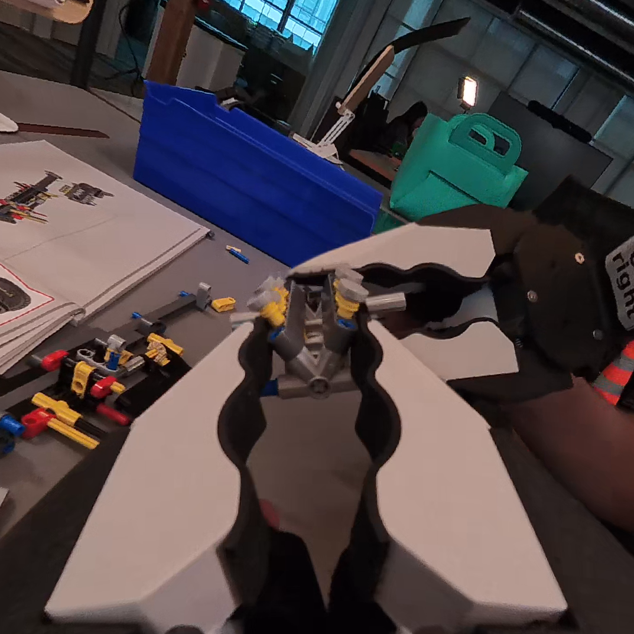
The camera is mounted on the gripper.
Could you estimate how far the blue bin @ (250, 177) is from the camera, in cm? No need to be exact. About 55 centimetres
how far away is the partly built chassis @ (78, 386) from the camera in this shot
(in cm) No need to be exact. About 24 centimetres
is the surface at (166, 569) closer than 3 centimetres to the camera No
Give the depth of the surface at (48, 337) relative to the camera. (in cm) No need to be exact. About 28 centimetres
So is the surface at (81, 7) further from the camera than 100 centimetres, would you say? No
